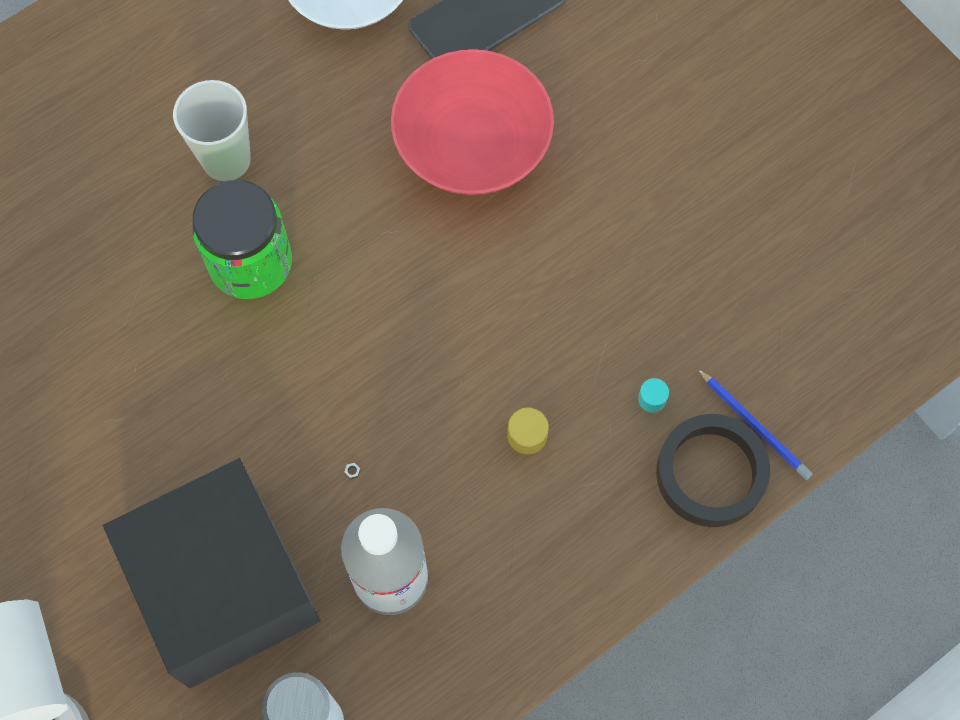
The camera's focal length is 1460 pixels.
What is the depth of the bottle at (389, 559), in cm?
118.3
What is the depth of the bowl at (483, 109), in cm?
146.0
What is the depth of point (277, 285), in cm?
139.9
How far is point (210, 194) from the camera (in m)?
1.329
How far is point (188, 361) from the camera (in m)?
1.384
